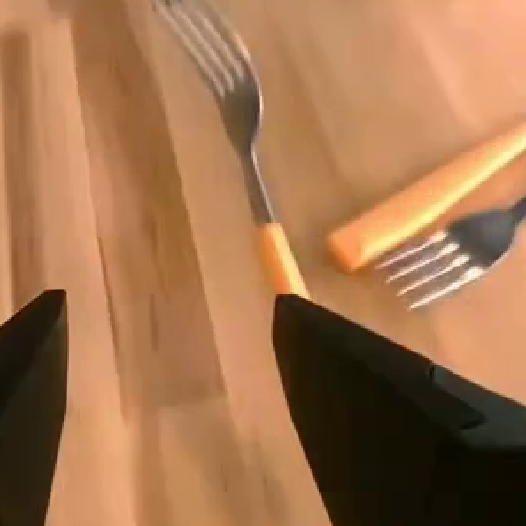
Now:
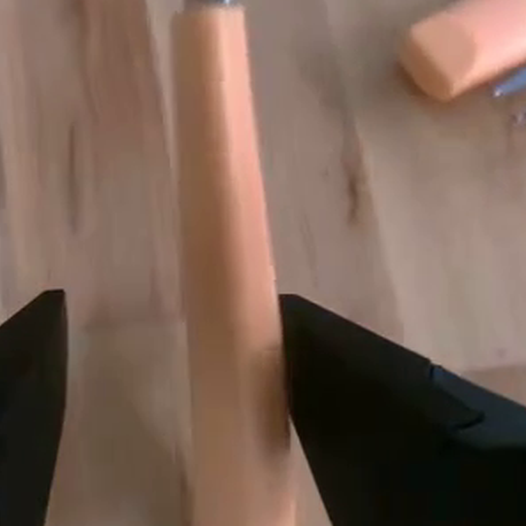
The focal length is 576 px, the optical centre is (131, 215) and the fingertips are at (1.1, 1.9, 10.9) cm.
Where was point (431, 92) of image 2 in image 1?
[343, 268]
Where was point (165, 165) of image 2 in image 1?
[206, 322]
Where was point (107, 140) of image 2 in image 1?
[171, 302]
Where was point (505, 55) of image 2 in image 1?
[379, 247]
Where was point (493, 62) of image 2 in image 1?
[372, 251]
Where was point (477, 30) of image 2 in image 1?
[362, 234]
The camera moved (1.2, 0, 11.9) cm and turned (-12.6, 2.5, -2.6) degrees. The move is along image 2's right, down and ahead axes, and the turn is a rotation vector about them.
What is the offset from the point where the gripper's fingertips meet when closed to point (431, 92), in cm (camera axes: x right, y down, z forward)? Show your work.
Match in image 1: (343, 268)
Lens distortion: small
Without the rotation = (343, 268) rotated by (12.6, -2.5, 2.6) degrees = (316, 150)
Parallax in x = 316 − 431 = -115 px
Pixels from centre = 316 − 131 = 185 px
Depth = (focal length × move right − pixels from centre × move ahead) / parallax = (576 × 1.2 − 185 × 11.9) / (-115) = (691.2 − 2201.5) / (-115) = -1510.3 / (-115) = 13.1 cm
Right of the camera = (x − centre x) × depth / focal length = (431 − 131) × 13.1 / 576 = 6.8 cm
Down from the camera = (y − centre y) × depth / focal length = (92 − 215) × 13.1 / 576 = -2.8 cm
From the fingertips = (right, down, depth) − fingertips = (6.8, -2.8, 13.1) − (1.1, 1.9, 10.9) = (5.7, -4.7, 2.2) cm
Between the fingers? no
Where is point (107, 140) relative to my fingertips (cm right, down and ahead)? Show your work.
Match in image 1: (171, 302)
Lens distortion: small
Without the rotation = (171, 302) rotated by (12.6, -2.5, 2.6) degrees = (144, 176)
Parallax in x = 144 − 107 = 37 px
Pixels from centre = 144 − 131 = 13 px
Depth = (focal length × move right − pixels from centre × move ahead) / parallax = (576 × 1.2 − 13 × 11.9) / 37 = (691.2 − 154.7) / 37 = 536.5 / 37 = 14.5 cm
Right of the camera = (x − centre x) × depth / focal length = (107 − 131) × 14.5 / 576 = -0.6 cm
Down from the camera = (y − centre y) × depth / focal length = (140 − 215) × 14.5 / 576 = -1.9 cm
From the fingertips = (right, down, depth) − fingertips = (-0.6, -1.9, 14.5) − (1.1, 1.9, 10.9) = (-1.7, -3.8, 3.6) cm
Between the fingers? no
